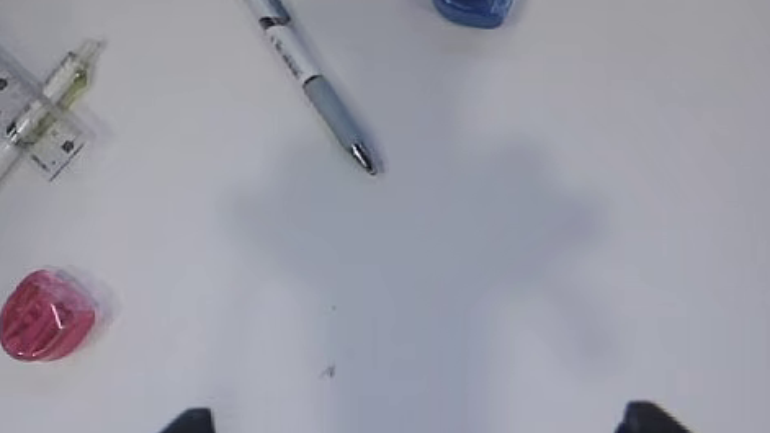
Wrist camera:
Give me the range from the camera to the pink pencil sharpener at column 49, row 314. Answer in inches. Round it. 15
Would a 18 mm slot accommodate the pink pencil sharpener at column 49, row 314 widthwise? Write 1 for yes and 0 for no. 0
